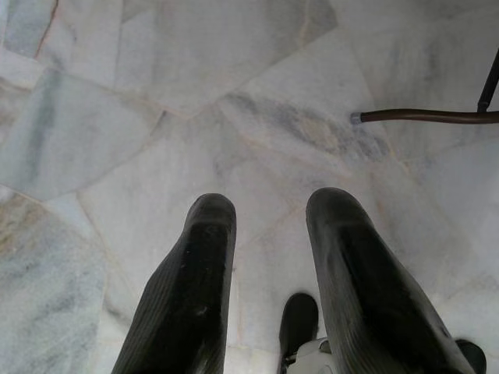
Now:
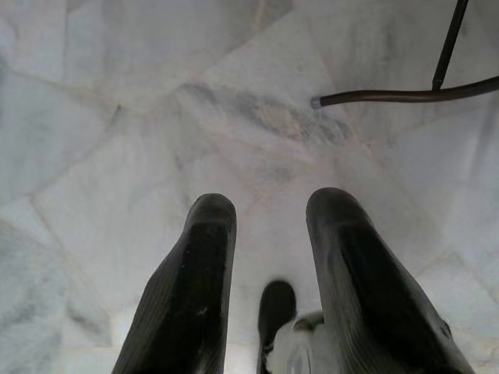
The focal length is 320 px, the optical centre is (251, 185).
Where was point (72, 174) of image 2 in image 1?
[117, 174]
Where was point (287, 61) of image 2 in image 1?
[328, 76]
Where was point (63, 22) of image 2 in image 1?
[117, 31]
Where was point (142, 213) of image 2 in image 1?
[180, 215]
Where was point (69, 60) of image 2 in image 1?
[120, 66]
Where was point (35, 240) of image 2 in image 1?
[79, 234]
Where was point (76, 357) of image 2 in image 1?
[110, 349]
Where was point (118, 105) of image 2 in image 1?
[164, 111]
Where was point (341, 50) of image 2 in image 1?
[383, 68]
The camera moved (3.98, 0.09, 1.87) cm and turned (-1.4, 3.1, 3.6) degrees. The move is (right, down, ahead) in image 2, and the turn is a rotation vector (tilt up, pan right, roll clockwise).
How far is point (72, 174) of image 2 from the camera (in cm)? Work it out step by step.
Same point in image 1: (117, 174)
Lens distortion: small
Corrected for the turn = (117, 174) rotated by (1.4, -3.1, -3.6) degrees = (95, 175)
Parallax in x = 95 - 72 = 23 px
Pixels from centre = 95 - 251 = -156 px
Depth = (focal length × move right - pixels from centre × move ahead) / parallax = (320 × 3.98 - (-156) × 1.87) / 23 = (1273.6 - (-291.72)) / 23 = 1565.32 / 23 = 68.1 cm
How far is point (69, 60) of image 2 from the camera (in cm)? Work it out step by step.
Same point in image 1: (120, 66)
Lens distortion: small
Corrected for the turn = (120, 66) rotated by (1.4, -3.1, -3.6) degrees = (90, 63)
Parallax in x = 90 - 69 = 21 px
Pixels from centre = 90 - 251 = -161 px
Depth = (focal length × move right - pixels from centre × move ahead) / parallax = (320 × 3.98 - (-161) × 1.87) / 21 = (1273.6 - (-301.07)) / 21 = 1574.67 / 21 = 75.0 cm
